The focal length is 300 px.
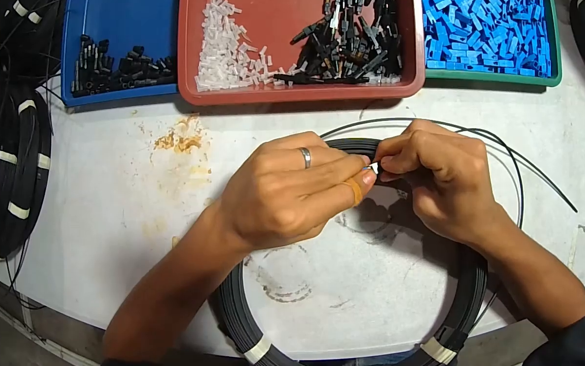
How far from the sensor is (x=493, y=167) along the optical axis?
11.55 inches

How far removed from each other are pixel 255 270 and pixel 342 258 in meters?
0.090

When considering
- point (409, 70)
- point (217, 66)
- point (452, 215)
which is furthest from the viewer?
point (217, 66)

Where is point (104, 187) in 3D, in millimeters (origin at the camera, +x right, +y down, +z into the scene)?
(-249, 14, 339)

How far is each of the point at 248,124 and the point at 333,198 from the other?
0.174 meters

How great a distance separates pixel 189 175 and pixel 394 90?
0.802ft

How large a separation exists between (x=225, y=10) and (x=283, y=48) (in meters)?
0.089

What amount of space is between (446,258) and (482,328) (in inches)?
4.10

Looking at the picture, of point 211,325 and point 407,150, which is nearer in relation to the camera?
point 407,150

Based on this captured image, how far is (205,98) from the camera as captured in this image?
305 millimetres

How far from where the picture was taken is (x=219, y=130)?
0.334m

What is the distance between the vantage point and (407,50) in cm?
28.5

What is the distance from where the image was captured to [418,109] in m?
0.317

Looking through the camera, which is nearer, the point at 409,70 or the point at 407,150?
the point at 407,150

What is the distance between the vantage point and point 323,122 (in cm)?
32.4

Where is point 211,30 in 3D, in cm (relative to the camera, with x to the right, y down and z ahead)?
(-10.1, -17.6, 31.4)

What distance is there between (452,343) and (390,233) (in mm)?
136

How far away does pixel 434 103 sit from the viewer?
0.317 meters

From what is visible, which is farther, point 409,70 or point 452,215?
point 409,70

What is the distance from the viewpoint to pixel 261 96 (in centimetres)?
31.0

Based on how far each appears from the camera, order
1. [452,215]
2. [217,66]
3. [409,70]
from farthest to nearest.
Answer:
[217,66] > [409,70] > [452,215]

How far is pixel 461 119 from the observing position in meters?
0.308

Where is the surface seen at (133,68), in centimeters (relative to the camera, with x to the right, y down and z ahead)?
(-22.1, -14.5, 34.3)
